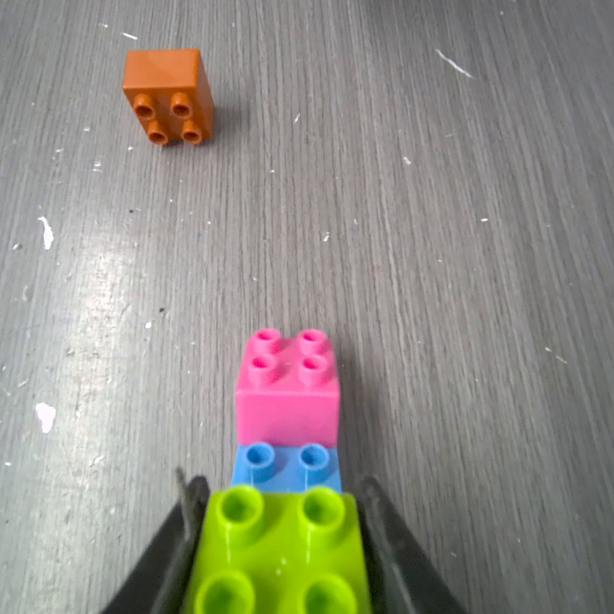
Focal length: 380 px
Input: If you read the photo like a line of Hebrew text, does the square orange plastic brick located at column 165, row 85 come after or before the middle?
Output: after
Input: If the lime green square brick located at column 282, row 546 were slid straight toward the square orange plastic brick located at column 165, row 85, would it move right or left across the image?
Output: left
Input: If this photo were converted to a disparity image with closer points shown lighter, which would be lighter, the pink brick located at column 286, row 390 or the square orange plastic brick located at column 165, row 85?
Output: the pink brick
Input: At a constant speed, which of the pink brick located at column 286, row 390 or the square orange plastic brick located at column 165, row 85 would the camera reach later if heading straight for it?
Output: the square orange plastic brick
